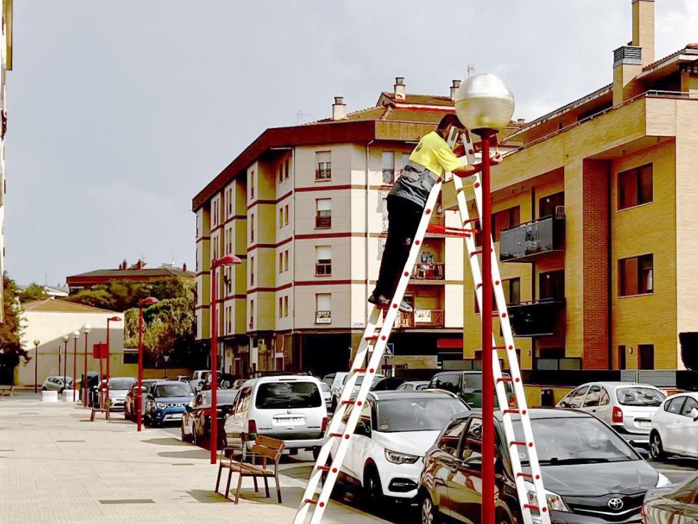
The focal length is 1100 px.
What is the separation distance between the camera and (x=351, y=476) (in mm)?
15625

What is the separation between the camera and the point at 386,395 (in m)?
16.3

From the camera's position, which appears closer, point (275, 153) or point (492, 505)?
point (492, 505)

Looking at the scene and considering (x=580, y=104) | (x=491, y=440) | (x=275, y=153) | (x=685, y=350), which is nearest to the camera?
(x=491, y=440)

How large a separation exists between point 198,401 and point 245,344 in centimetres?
4520

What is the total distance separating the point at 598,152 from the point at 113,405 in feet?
78.6

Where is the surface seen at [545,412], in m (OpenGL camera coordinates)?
(2.10, -1.61, -11.77)

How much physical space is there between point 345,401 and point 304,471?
13.2m

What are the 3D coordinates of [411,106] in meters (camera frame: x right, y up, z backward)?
(4.18, 10.34, -73.32)

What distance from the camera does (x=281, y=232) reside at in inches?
2709

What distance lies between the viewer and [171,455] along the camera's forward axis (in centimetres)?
2459

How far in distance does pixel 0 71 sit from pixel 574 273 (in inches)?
1221

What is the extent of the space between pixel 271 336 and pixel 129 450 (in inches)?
1712

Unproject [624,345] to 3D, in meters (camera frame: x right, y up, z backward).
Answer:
(9.71, -2.95, -38.89)

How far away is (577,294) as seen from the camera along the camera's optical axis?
40.8 metres

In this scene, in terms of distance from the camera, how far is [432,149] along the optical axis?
26.3 ft

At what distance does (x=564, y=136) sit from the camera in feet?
137

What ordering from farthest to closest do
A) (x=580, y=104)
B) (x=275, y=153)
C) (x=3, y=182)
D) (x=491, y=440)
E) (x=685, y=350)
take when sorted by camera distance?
(x=275, y=153) > (x=580, y=104) > (x=685, y=350) > (x=3, y=182) > (x=491, y=440)

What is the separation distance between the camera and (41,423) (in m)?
39.7

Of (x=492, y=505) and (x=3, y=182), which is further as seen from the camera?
(x=3, y=182)

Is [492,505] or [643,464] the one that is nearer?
[492,505]

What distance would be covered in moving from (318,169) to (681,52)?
27384 millimetres

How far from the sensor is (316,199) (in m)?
64.8
